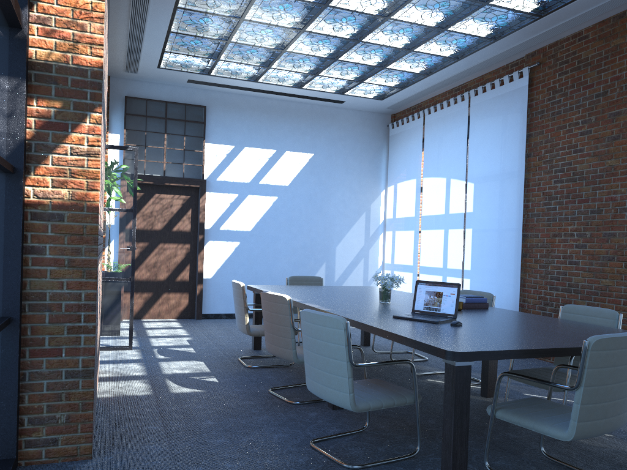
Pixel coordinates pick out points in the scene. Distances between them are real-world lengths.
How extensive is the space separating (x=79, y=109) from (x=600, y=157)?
545 cm

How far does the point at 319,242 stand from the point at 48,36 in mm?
7384

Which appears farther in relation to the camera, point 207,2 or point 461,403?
point 207,2

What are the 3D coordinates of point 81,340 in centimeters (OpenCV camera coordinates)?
(-138, 50, 323)

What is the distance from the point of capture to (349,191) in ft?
34.3

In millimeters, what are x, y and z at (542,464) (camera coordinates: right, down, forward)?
(1444, 1315, 3425)

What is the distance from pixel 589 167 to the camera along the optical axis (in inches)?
245

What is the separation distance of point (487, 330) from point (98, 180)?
8.69ft

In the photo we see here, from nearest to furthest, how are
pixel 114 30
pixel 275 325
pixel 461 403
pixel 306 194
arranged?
1. pixel 461 403
2. pixel 275 325
3. pixel 114 30
4. pixel 306 194

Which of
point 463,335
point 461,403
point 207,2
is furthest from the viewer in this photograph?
point 207,2

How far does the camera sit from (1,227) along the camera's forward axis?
293 centimetres

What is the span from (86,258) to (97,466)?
122 cm

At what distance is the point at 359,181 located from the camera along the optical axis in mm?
10511

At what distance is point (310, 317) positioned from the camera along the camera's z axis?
3.43 m

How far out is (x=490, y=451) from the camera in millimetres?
3616

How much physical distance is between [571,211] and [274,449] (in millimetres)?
4788

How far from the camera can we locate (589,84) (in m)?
6.27

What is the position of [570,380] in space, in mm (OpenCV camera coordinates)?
(1914, 920, 4034)

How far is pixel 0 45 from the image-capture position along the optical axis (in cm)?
276

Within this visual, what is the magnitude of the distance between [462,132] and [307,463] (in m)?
6.43

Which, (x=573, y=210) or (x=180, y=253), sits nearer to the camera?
(x=573, y=210)

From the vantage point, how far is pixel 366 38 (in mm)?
6921

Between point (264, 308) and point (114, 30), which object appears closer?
point (264, 308)
